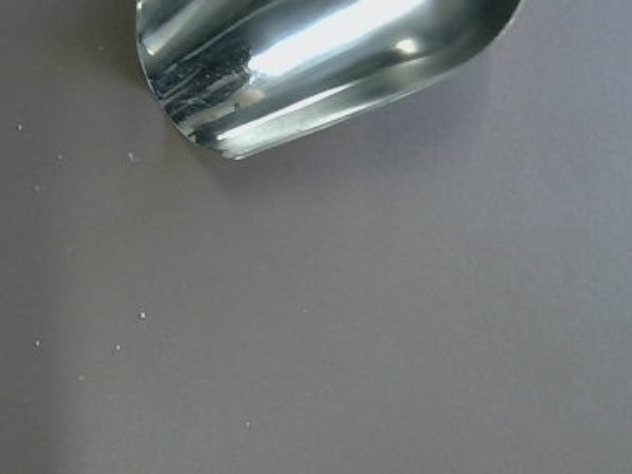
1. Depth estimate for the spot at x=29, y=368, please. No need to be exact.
30 centimeters
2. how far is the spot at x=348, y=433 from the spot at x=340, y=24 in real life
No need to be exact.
16 centimeters
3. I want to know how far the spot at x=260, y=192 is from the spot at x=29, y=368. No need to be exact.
12 centimeters
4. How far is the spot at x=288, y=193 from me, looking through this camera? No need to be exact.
31 centimeters
